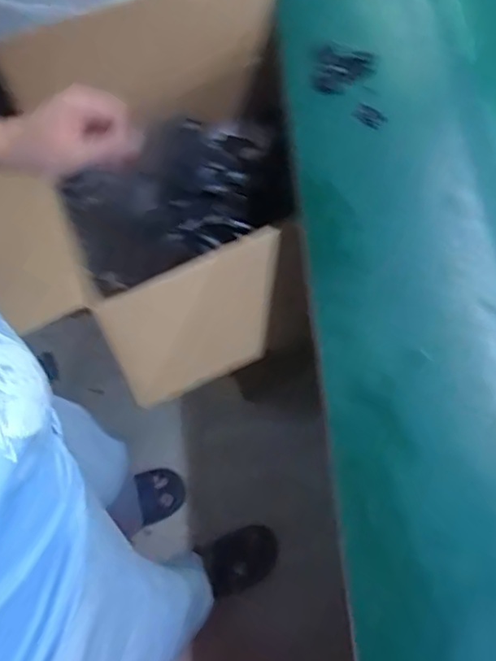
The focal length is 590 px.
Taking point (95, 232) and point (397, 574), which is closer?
point (397, 574)

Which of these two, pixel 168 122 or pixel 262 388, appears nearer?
pixel 168 122

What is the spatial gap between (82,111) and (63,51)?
59.2cm

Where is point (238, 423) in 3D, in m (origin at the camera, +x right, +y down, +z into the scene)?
(-0.018, 0.193, 1.336)

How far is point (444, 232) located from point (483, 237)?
5.2 centimetres

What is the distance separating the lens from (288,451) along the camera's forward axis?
1305mm

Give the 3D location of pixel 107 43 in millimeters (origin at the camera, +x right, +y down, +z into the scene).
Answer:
(-258, -523, 1032)

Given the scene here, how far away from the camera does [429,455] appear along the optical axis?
68.2cm

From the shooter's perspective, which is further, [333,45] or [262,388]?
[262,388]

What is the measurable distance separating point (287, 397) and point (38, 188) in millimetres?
657

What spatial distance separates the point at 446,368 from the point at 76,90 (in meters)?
0.508

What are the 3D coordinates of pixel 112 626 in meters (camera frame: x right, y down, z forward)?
(-0.115, 0.250, 0.570)

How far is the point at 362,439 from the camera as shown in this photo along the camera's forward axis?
0.699 meters

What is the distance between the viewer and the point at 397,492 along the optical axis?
67.8 centimetres

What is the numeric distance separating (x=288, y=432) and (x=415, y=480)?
63.6cm

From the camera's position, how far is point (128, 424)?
1.369 metres

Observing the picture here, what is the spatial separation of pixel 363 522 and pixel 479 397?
19.2 centimetres

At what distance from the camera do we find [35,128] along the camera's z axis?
21.56 inches

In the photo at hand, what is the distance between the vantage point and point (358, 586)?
66.4 centimetres

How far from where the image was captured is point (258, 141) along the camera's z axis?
45.36 inches

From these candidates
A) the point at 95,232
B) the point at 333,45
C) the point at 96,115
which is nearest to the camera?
the point at 96,115

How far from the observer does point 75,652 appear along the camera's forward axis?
20.62 inches

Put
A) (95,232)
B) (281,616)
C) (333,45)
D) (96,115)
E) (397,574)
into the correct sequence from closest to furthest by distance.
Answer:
(96,115)
(397,574)
(333,45)
(95,232)
(281,616)
